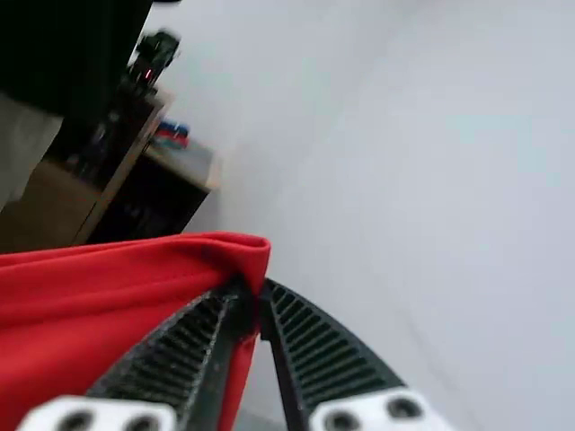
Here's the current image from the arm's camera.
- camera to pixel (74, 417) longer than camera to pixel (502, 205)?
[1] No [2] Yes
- [1]
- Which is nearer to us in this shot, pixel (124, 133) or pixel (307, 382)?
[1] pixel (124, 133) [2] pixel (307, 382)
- [2]
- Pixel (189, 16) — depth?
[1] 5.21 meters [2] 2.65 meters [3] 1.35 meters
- [3]
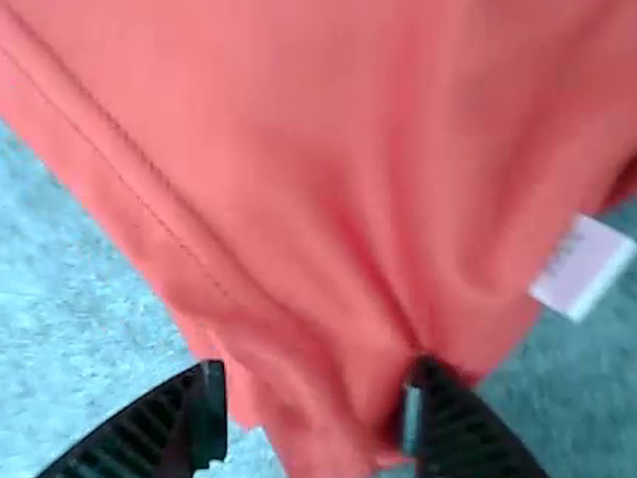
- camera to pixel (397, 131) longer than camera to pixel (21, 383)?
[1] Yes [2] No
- [2]
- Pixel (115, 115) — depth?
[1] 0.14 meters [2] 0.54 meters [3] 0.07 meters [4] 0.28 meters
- [1]
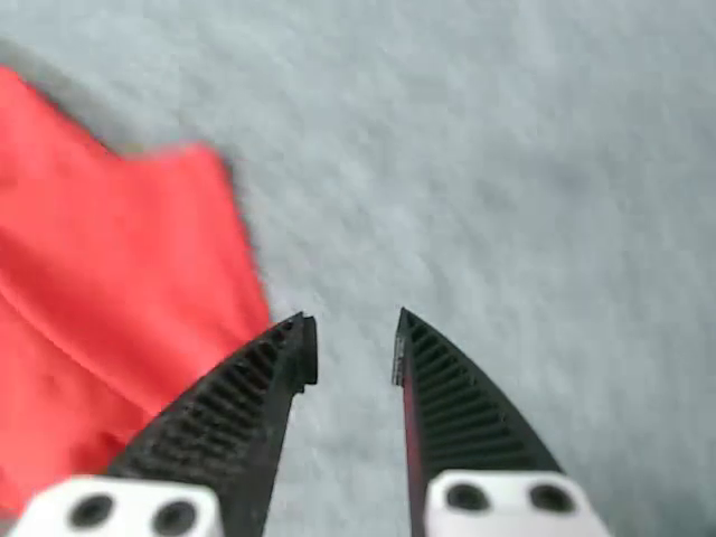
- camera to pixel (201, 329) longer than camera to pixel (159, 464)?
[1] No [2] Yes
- [2]
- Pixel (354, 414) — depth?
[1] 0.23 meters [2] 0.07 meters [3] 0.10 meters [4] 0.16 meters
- [1]
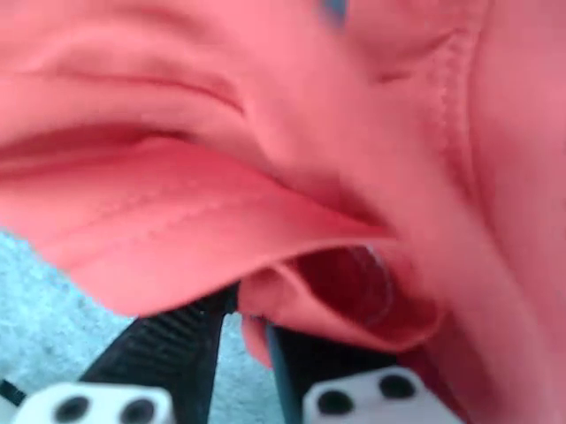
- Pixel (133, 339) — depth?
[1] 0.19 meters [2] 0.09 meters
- [2]
